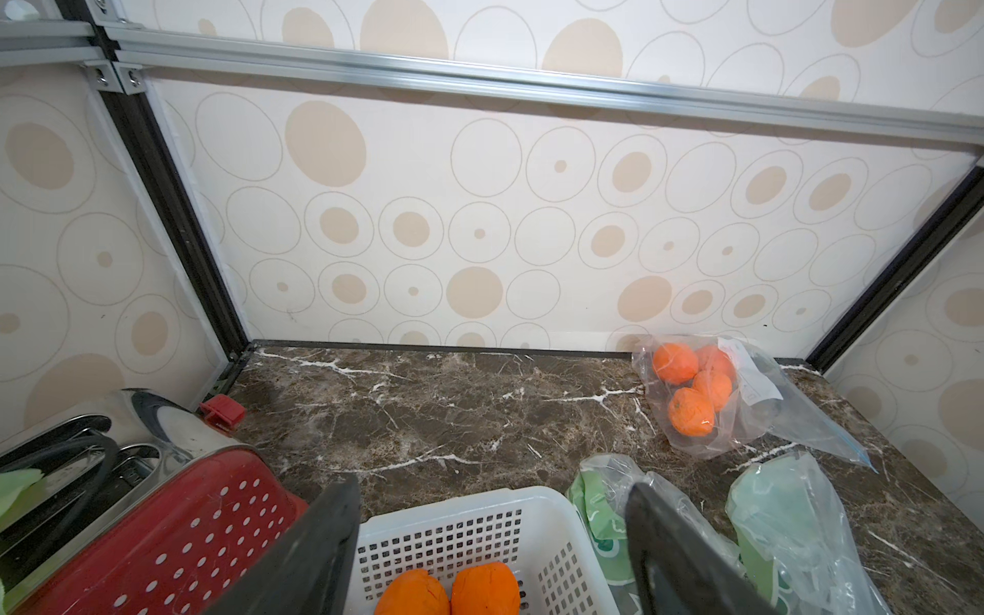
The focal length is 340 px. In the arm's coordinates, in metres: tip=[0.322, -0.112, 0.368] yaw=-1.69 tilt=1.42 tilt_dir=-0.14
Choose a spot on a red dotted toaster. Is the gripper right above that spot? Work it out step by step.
Red dotted toaster: at (160, 533)
Spot straight below the gripper: below the image
Error right in the image ≈ -0.206 m
Error up in the image ≈ 0.059 m
Image right, in the arm's axes = (cos(yaw), sin(yaw)) = (cos(-1.69), sin(-1.69)) = (-0.119, -0.993)
Image up, in the arm's axes = (-sin(yaw), cos(yaw)) = (0.993, -0.119)
Move = error right × image right + error up × image up = -0.206 × (-0.119, -0.993) + 0.059 × (0.993, -0.119) = (0.083, 0.198) m
New position = tip + move = (0.322, -0.112) + (0.083, 0.198) = (0.405, 0.086) m
Length of the move = √(0.083² + 0.198²) = 0.215 m
Lined up (within 0.02 m)? 0.215 ≥ 0.02, so no
